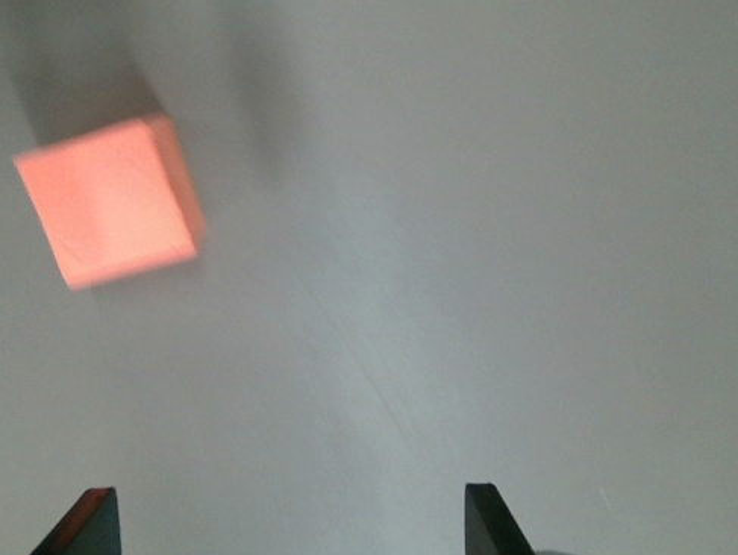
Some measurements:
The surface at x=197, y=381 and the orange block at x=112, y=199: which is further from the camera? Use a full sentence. Given the surface at x=197, y=381 and the orange block at x=112, y=199, the farther one from the lens is the surface at x=197, y=381.
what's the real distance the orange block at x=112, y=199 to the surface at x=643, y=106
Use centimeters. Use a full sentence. The straight-line distance between the orange block at x=112, y=199 and the surface at x=643, y=106 is 29.5 centimeters.
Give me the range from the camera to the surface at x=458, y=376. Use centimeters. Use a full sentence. From the lens, the surface at x=458, y=376 is about 38.4 centimeters away.
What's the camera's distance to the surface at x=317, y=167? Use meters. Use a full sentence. The surface at x=317, y=167 lies at roughly 0.324 meters from the camera.
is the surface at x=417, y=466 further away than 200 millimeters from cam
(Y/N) Y
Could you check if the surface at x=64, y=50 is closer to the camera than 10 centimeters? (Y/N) N
